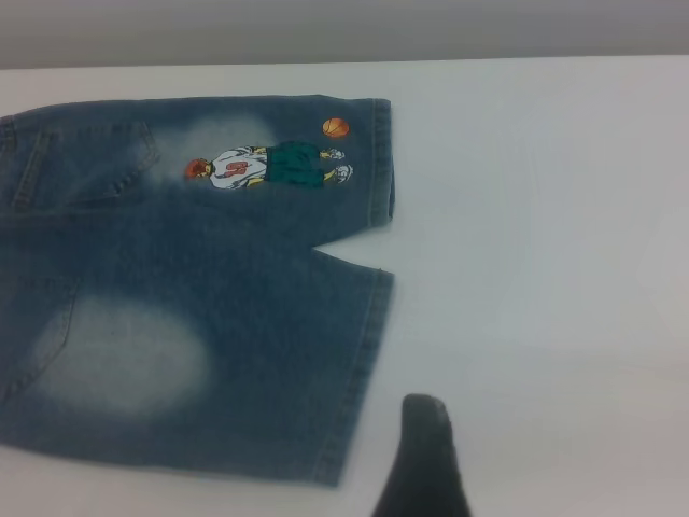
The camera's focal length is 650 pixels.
Tell me how far into the scene point [431, 330] sits, measured from the camera. Answer: 50.5 cm
quick check: point [406, 403] or point [240, 205] closer to cam? Answer: point [406, 403]
Quick one: point [554, 492] or point [417, 331], which is farther out from the camera? Answer: point [417, 331]
Tell me if point [448, 313] is beyond 37 cm from the camera. Answer: yes
What depth does the camera see point [664, 239] at? Answer: 54.0 cm
Estimate the real-world distance between point [406, 403] and point [554, 492]. Answer: 11.1 cm
